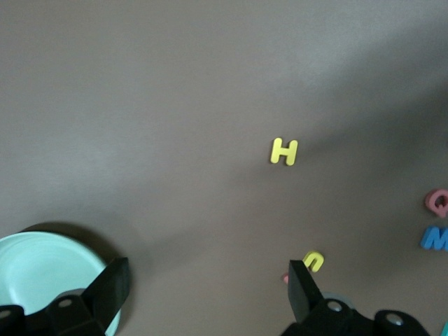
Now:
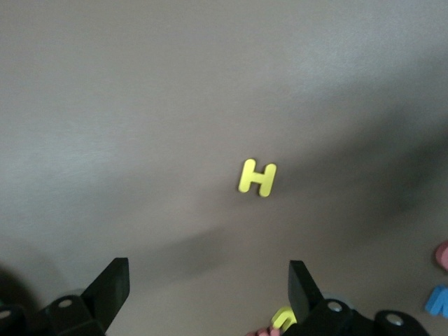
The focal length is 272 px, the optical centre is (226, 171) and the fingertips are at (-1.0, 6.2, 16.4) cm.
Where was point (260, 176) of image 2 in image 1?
[286, 150]
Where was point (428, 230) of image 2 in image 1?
[419, 182]
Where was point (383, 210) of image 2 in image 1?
[383, 168]
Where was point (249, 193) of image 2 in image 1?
[278, 163]
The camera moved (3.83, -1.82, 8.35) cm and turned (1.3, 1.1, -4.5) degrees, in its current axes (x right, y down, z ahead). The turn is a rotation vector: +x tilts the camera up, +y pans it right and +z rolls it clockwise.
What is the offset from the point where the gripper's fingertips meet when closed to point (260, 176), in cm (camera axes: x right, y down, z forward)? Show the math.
In image 1: (286, 150)
Lens distortion: small
Corrected for the turn = (286, 150) rotated by (-1.3, -1.1, 4.5) degrees = (282, 161)
Disparity in x = 282 - 260 = 22 px
Pixels from centre = 282 - 226 = 56 px
Depth = (focal length · move right - pixels from centre · move ahead) / disparity = (272 · 3.83 - 56 · 8.35) / 22 = (1041.76 - 467.6) / 22 = 574.16 / 22 = 26.1 cm
Right of the camera = (x - centre x) · depth / focal length = (260 - 226) · 26.1 / 272 = 3.3 cm
Down from the camera = (y - centre y) · depth / focal length = (176 - 171) · 26.1 / 272 = 0.5 cm
From the fingertips = (right, down, depth) - fingertips = (3.3, 0.5, 26.1) - (-1.0, 6.2, 16.4) = (4.3, -5.7, 9.7) cm
If I closed now, would that point be between the fingertips? no
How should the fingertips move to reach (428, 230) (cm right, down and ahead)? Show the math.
In image 1: (419, 182)
Lens distortion: small
Corrected for the turn = (419, 182) rotated by (-1.3, -1.1, 4.5) degrees = (410, 203)
Disparity in y = 203 - 230 = -27 px
Pixels from centre = 203 - 171 = 32 px
Depth = (focal length · move down - pixels from centre · move ahead) / disparity = (272 · (-1.82) - 32 · 8.35) / (-27) = (-495.04 - 267.2) / (-27) = -762.24 / (-27) = 28.2 cm
Right of the camera ≈ 21.2 cm
Down from the camera ≈ 6.3 cm
From the fingertips = (right, down, depth) - fingertips = (21.2, 6.3, 28.2) - (-1.0, 6.2, 16.4) = (22.2, 0.1, 11.8) cm
If I closed now, would that point be between the fingertips? no
